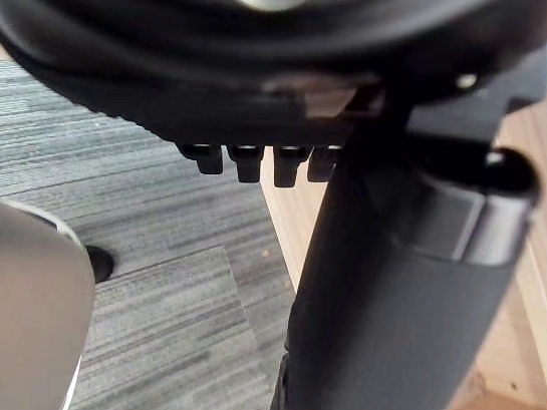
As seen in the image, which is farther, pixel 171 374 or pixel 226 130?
pixel 171 374

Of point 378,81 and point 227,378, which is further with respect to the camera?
point 227,378

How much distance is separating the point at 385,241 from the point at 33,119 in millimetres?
645

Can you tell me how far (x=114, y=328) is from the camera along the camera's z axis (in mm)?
501

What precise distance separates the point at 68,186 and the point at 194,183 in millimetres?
210

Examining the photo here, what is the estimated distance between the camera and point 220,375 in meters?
0.549

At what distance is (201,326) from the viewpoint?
0.549 meters

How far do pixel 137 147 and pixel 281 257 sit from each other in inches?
13.91

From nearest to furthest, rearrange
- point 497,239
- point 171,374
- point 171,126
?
1. point 497,239
2. point 171,126
3. point 171,374

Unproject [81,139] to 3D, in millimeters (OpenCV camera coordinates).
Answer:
(-339, -114, 528)

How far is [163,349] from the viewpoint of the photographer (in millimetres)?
521

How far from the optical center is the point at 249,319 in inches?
22.95

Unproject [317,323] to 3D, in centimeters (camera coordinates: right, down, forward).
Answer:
(0.9, 2.3, 5.7)

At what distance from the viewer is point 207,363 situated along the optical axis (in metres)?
0.544

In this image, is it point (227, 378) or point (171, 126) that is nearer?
point (171, 126)

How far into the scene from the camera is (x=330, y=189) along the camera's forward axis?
0.180 feet

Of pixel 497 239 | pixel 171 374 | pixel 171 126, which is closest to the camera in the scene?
pixel 497 239

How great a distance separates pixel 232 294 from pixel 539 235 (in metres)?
0.481

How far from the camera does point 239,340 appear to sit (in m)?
0.570

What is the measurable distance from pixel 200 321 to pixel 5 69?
0.552 meters

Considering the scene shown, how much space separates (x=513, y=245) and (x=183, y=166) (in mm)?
585

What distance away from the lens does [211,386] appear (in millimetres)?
541

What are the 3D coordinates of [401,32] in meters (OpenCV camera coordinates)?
(0.017, -0.022, 0.040)
